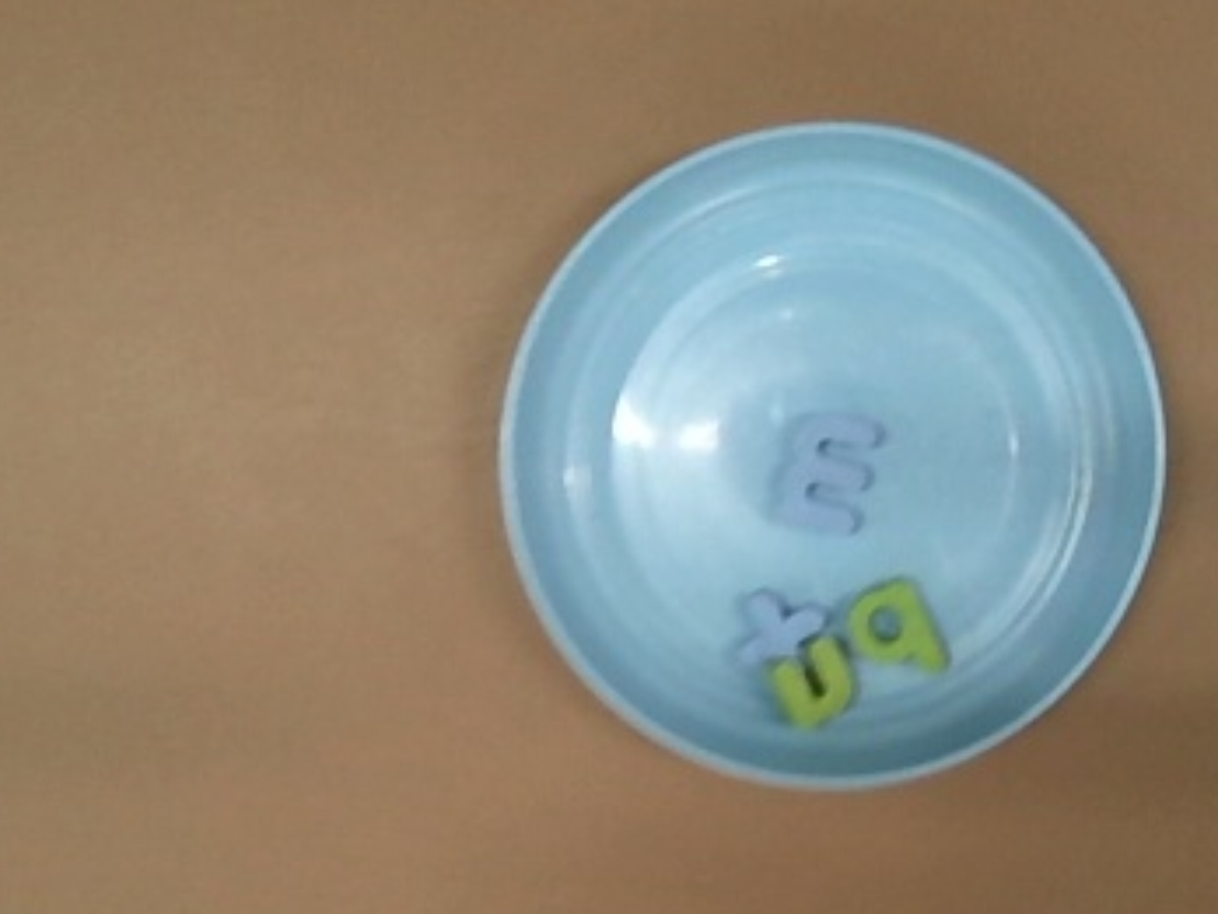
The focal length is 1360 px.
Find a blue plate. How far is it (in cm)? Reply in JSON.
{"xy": [831, 421], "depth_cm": 42.3}
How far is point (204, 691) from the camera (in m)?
0.450
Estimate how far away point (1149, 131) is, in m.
0.421
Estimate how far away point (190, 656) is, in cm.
44.9
